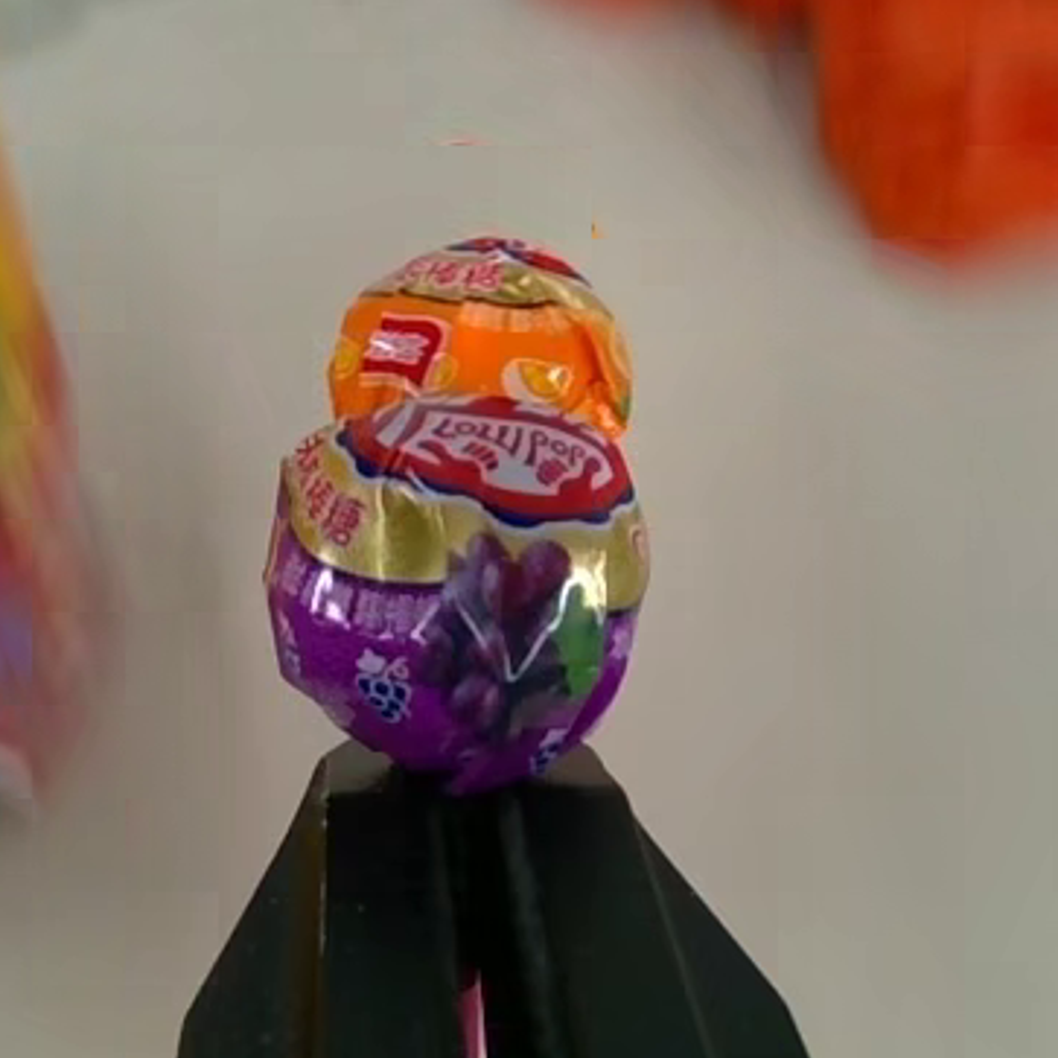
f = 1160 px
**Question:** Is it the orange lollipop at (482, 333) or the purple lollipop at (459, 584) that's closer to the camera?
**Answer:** Going with the purple lollipop.

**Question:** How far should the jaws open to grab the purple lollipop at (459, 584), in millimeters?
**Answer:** roughly 26 millimeters

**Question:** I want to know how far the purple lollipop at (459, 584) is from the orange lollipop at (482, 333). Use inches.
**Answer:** Straight line: 1.7 inches.

